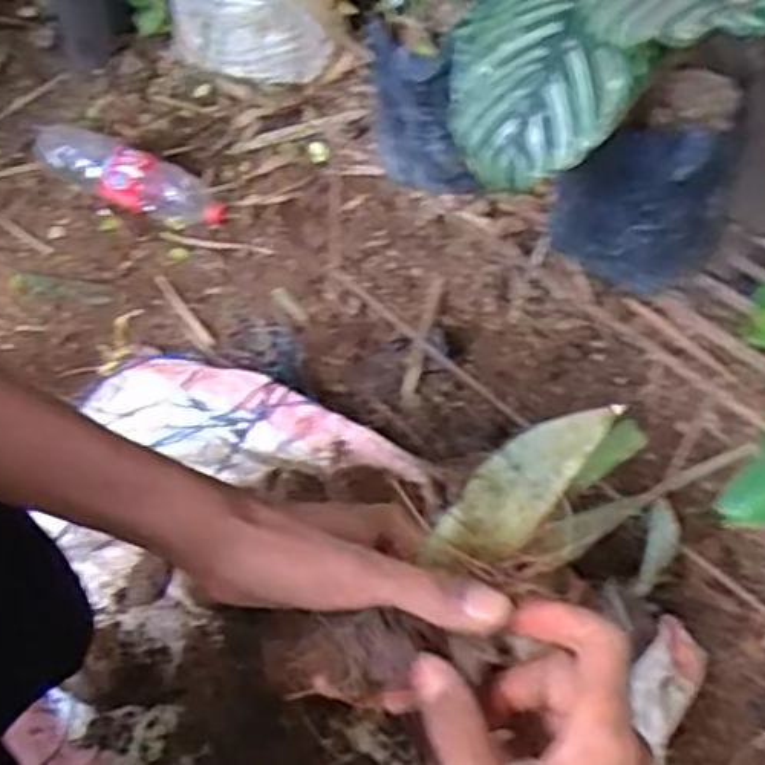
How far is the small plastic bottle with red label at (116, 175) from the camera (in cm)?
135.2
